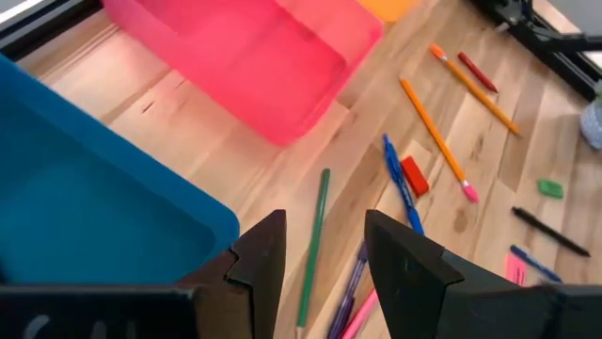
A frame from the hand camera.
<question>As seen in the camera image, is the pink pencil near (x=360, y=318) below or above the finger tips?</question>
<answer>below</answer>
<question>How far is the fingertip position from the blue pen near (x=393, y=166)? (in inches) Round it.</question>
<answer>about 11in</answer>
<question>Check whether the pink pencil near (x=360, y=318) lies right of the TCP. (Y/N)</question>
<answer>Y</answer>
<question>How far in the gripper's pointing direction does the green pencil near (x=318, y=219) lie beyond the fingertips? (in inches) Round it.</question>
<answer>about 7in</answer>
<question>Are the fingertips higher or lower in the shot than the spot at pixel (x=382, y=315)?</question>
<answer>higher</answer>
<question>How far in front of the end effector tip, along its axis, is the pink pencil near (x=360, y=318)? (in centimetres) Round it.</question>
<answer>about 14cm</answer>
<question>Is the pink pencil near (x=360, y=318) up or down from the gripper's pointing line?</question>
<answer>down</answer>
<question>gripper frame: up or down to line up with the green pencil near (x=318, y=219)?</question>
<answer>down</answer>
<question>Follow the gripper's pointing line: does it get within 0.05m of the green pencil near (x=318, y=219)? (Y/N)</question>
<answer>N</answer>
